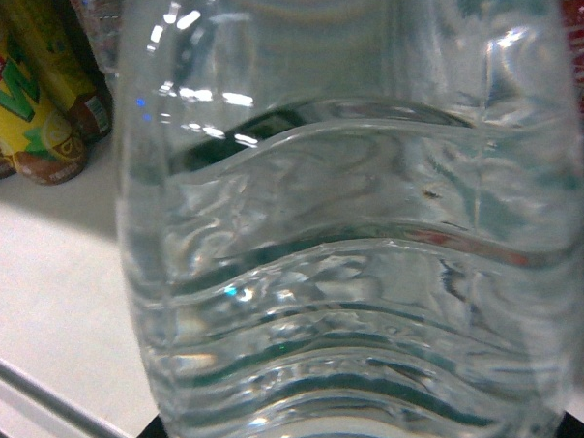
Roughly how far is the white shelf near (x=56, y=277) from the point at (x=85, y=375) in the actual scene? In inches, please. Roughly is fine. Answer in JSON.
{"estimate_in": 4}
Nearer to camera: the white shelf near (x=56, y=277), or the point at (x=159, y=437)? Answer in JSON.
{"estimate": "point at (x=159, y=437)"}
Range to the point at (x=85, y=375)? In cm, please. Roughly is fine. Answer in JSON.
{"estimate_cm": 23}
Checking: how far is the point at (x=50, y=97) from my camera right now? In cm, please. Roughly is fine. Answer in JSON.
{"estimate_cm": 37}
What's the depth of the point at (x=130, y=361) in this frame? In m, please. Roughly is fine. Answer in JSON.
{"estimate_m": 0.23}
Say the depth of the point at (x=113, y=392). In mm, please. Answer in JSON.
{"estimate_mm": 218}
